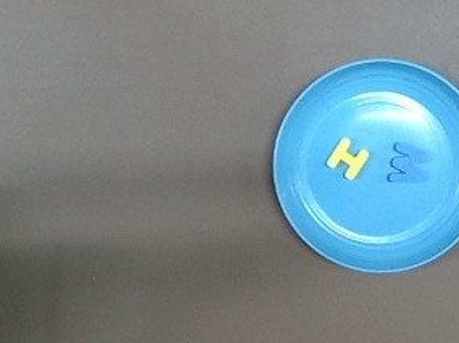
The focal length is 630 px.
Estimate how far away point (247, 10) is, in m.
0.59
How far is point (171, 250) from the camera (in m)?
0.61
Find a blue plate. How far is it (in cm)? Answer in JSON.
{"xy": [382, 165], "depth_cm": 58.8}
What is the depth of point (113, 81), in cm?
60.3
